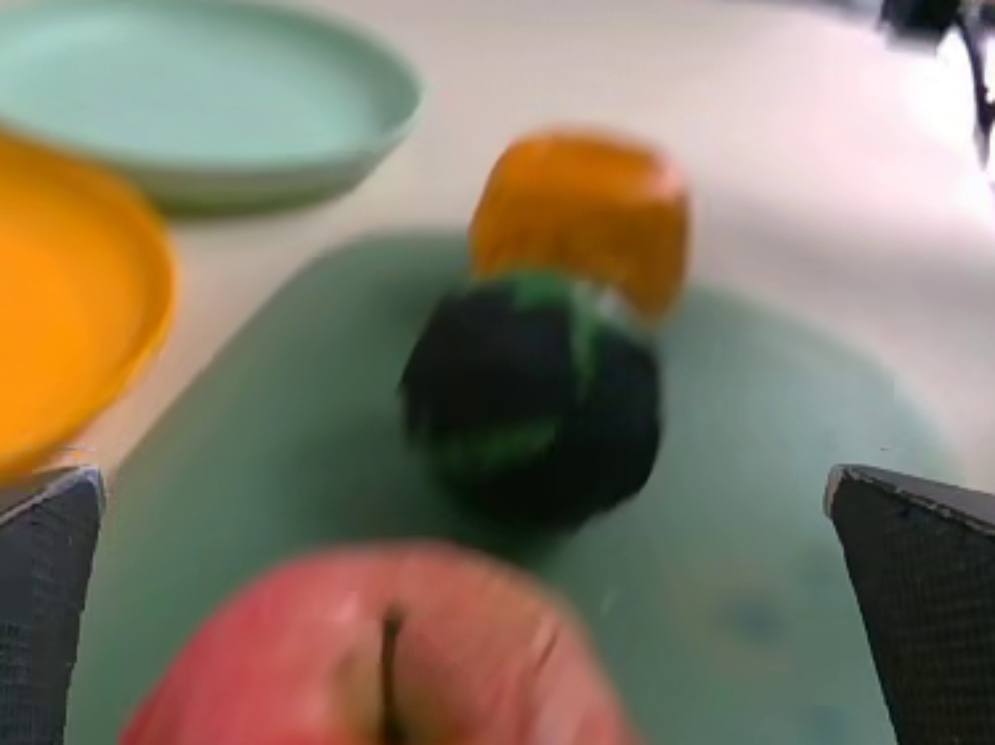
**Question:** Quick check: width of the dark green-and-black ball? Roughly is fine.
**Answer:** 6 cm

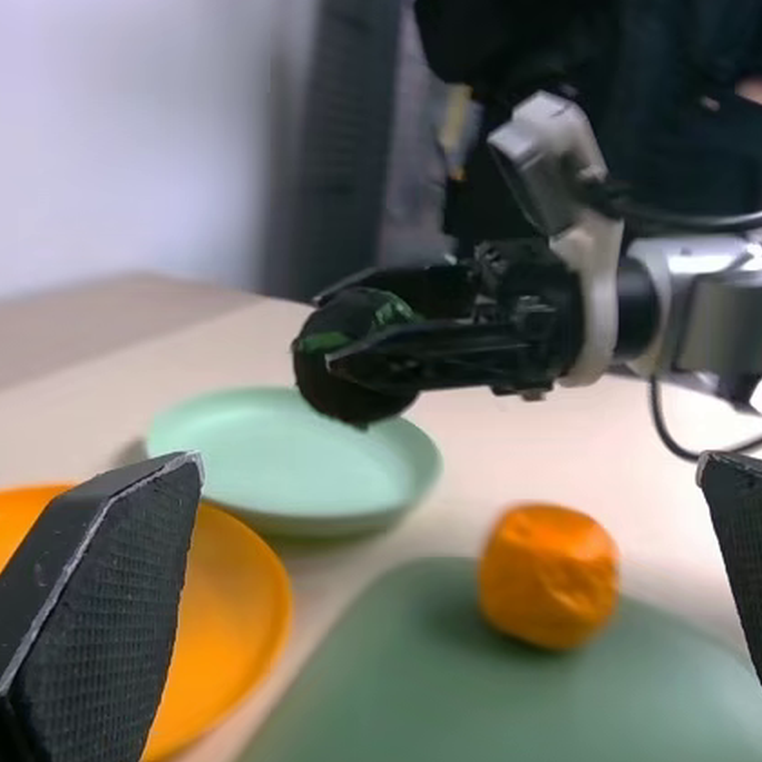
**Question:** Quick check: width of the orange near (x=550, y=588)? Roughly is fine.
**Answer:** 7 cm

